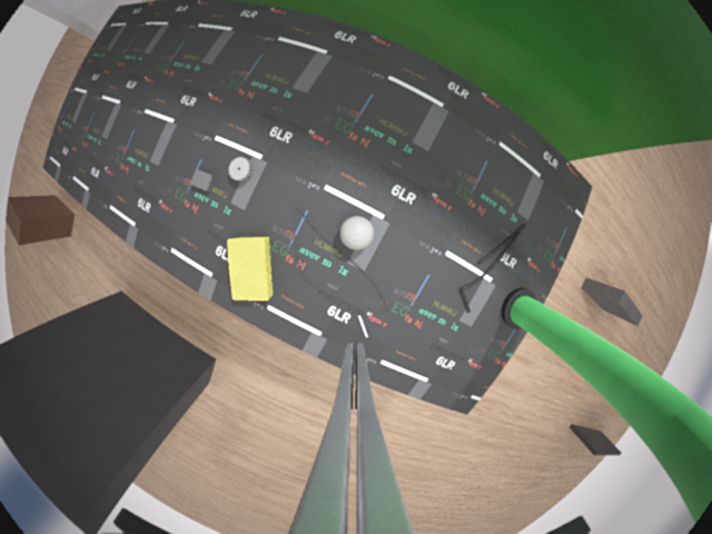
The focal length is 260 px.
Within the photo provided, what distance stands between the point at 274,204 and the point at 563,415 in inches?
104.36

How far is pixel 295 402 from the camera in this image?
4.788 feet

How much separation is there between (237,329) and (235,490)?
6.121 ft

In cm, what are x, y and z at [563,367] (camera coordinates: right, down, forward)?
(154.4, 74.9, 144.5)

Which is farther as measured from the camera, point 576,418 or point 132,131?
point 576,418

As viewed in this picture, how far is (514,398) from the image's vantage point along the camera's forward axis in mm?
1479

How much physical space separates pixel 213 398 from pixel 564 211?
6.705ft

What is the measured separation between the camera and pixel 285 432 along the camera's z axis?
4.965ft

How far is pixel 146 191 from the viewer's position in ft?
1.49

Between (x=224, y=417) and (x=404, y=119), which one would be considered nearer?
(x=404, y=119)

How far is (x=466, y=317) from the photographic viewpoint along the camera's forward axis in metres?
0.51

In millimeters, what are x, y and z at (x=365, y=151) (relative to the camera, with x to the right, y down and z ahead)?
(17, -208, 447)

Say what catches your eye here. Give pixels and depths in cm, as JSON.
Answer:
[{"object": "sponge", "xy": [250, 268], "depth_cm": 44.9}, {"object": "block", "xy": [203, 180], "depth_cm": 43.7}, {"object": "ball", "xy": [356, 233], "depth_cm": 41.8}, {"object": "gear", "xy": [240, 169], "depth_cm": 42.9}]

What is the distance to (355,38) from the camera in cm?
39.9

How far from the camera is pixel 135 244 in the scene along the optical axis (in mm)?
476

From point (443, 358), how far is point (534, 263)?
0.950 feet

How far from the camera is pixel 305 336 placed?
512mm

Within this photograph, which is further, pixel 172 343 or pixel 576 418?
pixel 576 418
